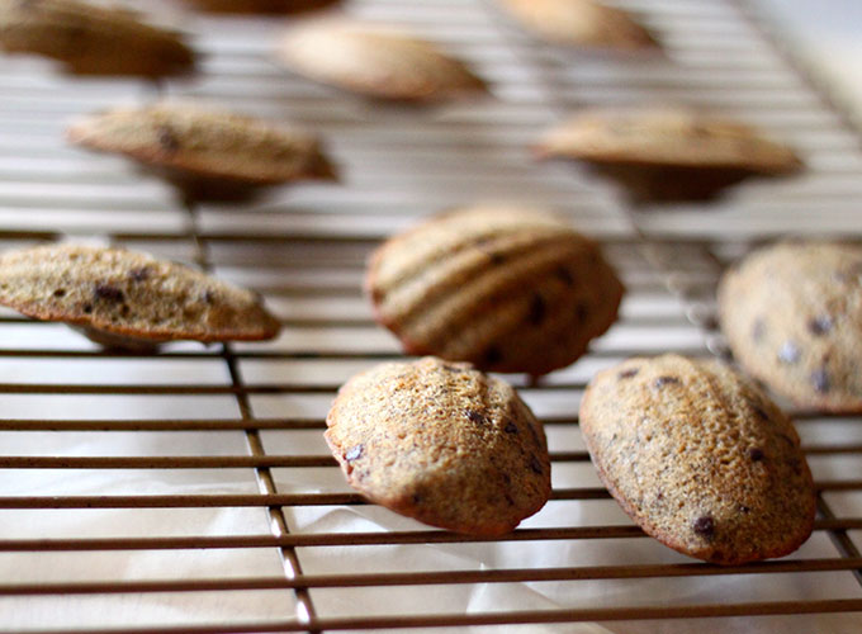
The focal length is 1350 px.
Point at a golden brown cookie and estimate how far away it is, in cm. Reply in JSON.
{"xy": [668, 151], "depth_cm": 37.5}
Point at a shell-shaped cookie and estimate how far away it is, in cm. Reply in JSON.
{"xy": [204, 143], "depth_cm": 35.6}
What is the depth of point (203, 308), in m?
0.309
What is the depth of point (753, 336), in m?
0.353
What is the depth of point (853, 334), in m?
0.341
